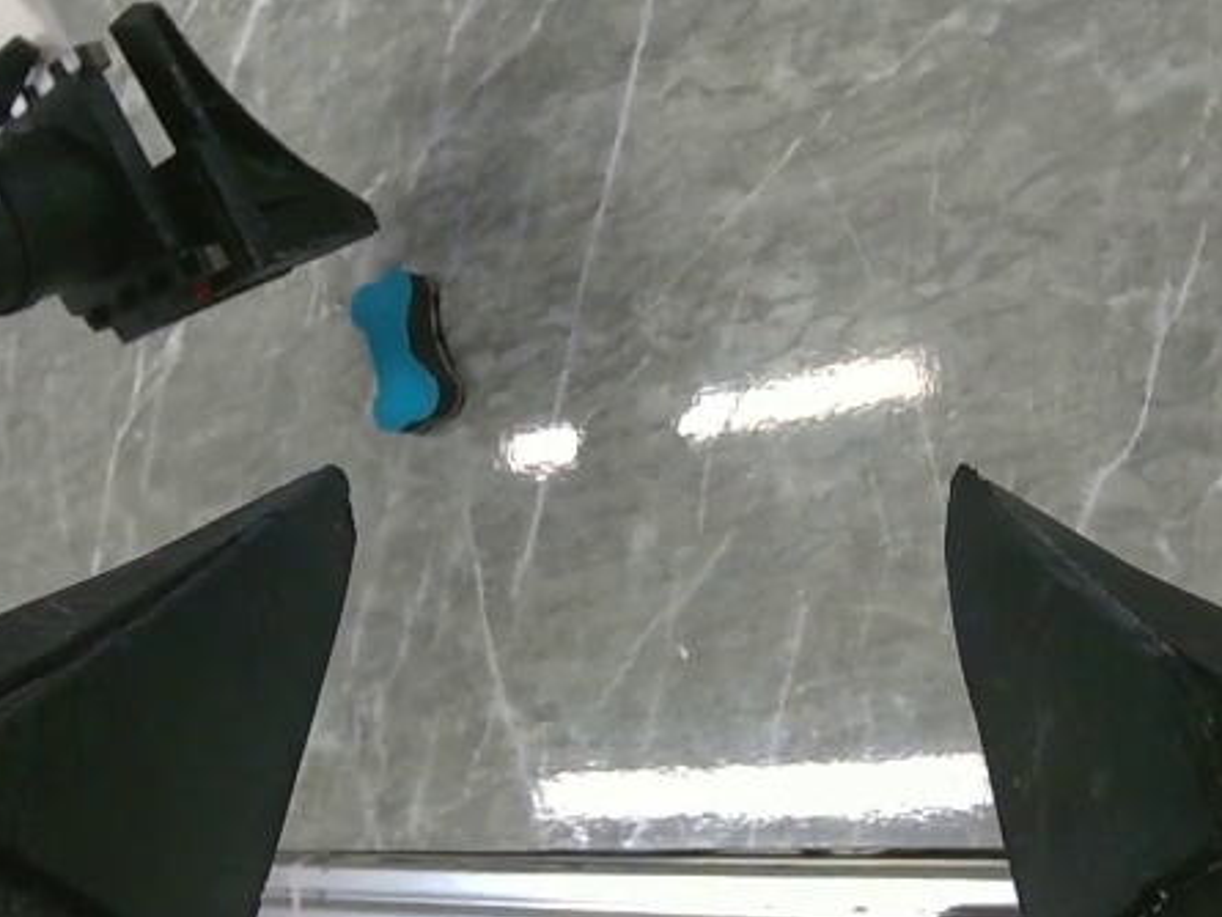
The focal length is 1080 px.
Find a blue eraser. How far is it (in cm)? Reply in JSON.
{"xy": [394, 308], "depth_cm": 48.7}
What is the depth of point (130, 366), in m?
0.60
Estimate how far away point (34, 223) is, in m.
0.35
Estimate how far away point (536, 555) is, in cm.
46.1
